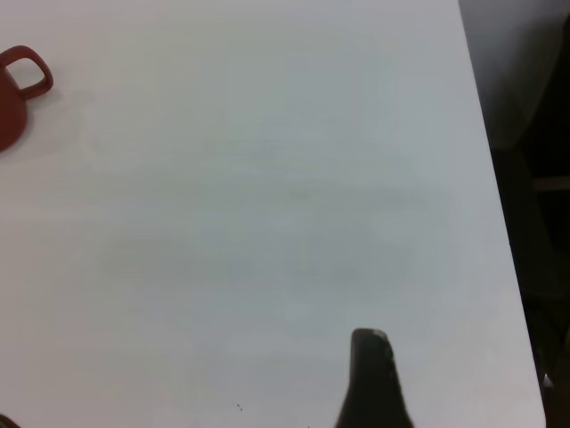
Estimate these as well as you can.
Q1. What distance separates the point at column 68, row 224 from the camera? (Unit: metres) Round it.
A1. 0.51 metres

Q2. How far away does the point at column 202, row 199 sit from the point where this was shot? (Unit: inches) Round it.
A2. 21 inches

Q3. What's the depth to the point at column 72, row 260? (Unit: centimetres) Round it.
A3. 50 centimetres

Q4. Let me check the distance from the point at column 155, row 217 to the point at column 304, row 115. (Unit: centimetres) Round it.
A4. 20 centimetres

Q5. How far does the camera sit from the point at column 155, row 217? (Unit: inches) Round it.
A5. 21 inches

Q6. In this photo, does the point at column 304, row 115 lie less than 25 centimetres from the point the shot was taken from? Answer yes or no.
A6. no

